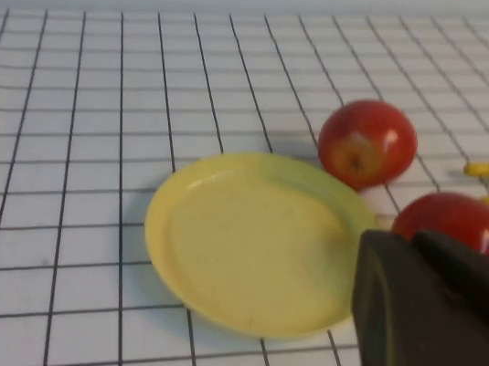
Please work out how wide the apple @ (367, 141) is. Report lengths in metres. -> 0.078 m.
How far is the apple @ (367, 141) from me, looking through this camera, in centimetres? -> 45.4 cm.
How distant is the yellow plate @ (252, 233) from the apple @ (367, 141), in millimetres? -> 121 mm.
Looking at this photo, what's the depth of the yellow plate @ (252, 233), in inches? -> 17.8 in.
